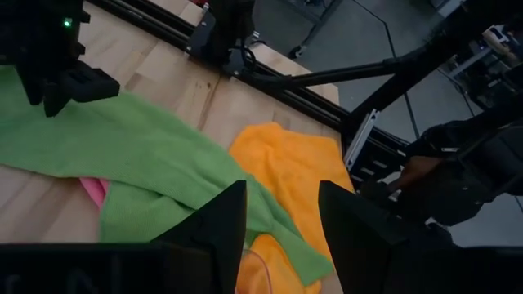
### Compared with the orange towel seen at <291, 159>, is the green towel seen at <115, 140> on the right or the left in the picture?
left

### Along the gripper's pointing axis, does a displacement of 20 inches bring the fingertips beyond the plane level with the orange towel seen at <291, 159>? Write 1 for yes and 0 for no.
1

